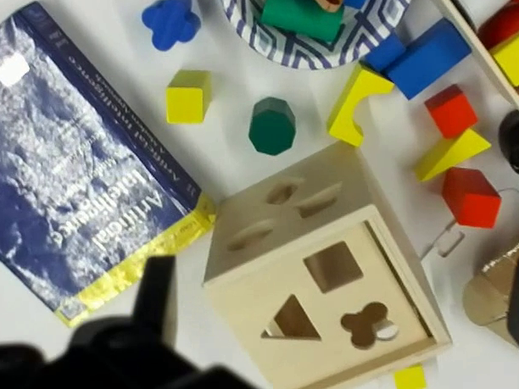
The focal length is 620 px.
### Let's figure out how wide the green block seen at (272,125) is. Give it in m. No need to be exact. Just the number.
0.04

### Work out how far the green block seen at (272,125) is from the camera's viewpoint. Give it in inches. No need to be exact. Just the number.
20

